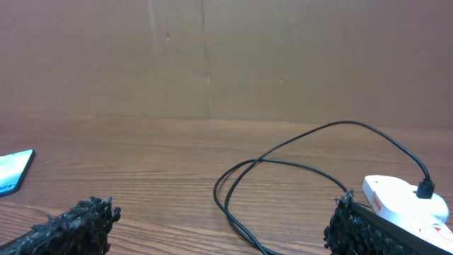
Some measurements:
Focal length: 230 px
For the TCP to aim directly at the white adapter, the required in-plane correction is 21.5 cm right and 12.3 cm down.
Projected onto the approach axis, the distance from the fingertips to the white adapter comes to 11.8 cm.
